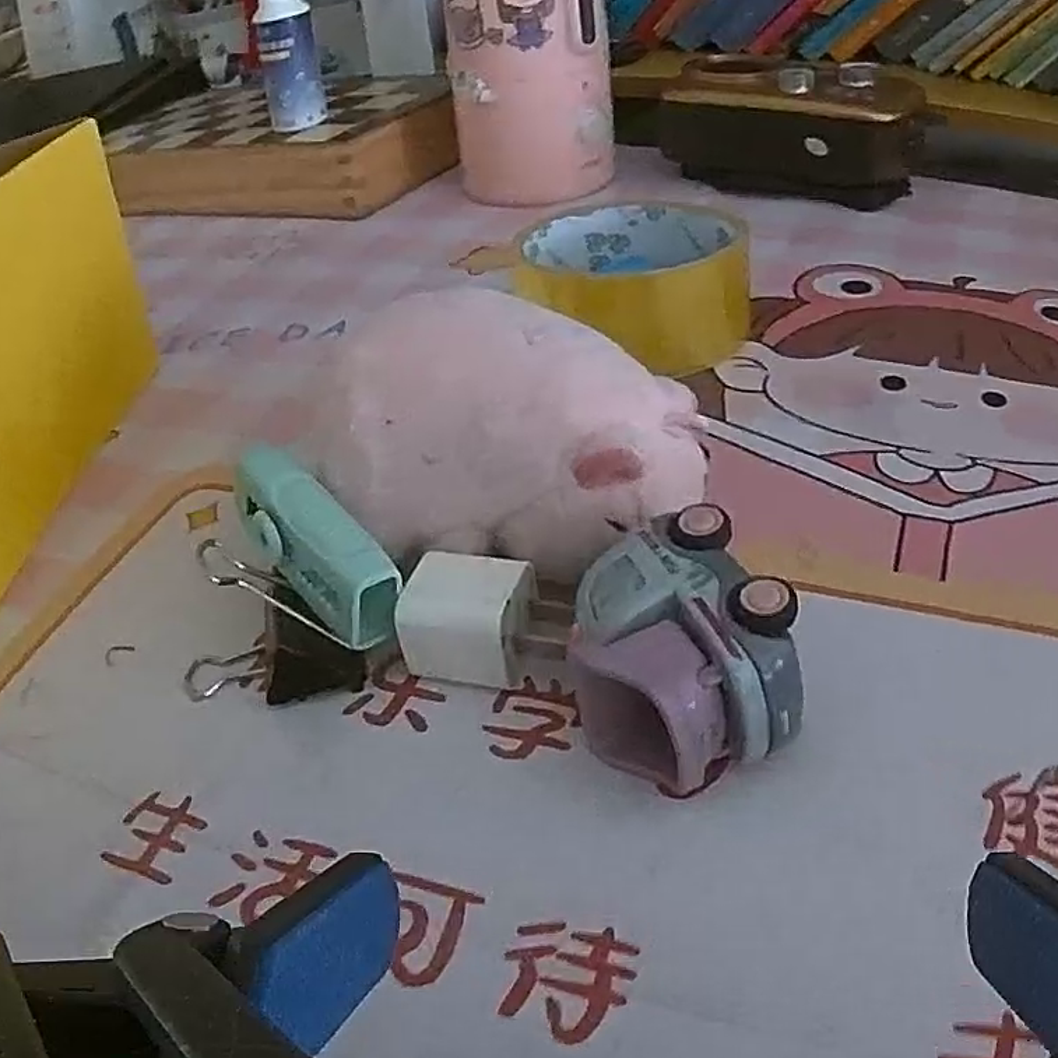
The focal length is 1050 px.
In a swap of the pink plush pig and the spray bottle seen at (x=290, y=41), is the pink plush pig's trip across the image toward the right or left? Left
If I tell a helper to swap the toy car with the pink cylinder seen at (x=527, y=55), in which direction would they carry the toy car across the image, left or right? Left
For a person standing where the camera is and facing the same way, which hand, right or left, is nearer to the toy car? Right
Hit the spray bottle seen at (x=290, y=41) sideways toward the farthest side edge of the frame. Which way is that, right or left? Right
Starting from the middle of the photo, should the arm slide right or left to touch the black binder clip? Left
If I push the wooden chessboard box seen at (x=283, y=153) from its right side, will it move away from the centre or toward the centre of the photo? Away from the centre
